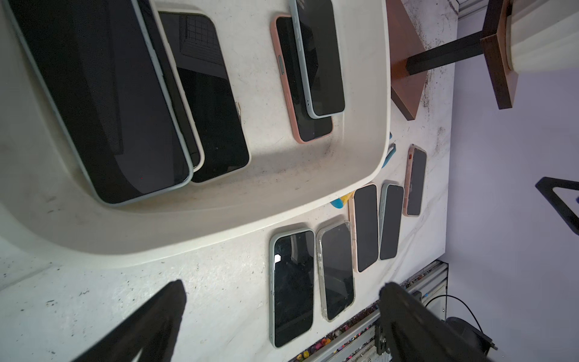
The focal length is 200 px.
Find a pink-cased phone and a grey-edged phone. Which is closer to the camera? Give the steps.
Pink-cased phone: at (280, 59), depth ~ 26.2 cm
Grey-edged phone: at (393, 191), depth ~ 43.4 cm
Compare the depths: 26.2 < 43.4
Closer: pink-cased phone
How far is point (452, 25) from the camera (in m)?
0.59
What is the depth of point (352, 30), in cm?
29.6
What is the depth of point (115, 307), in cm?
18.7
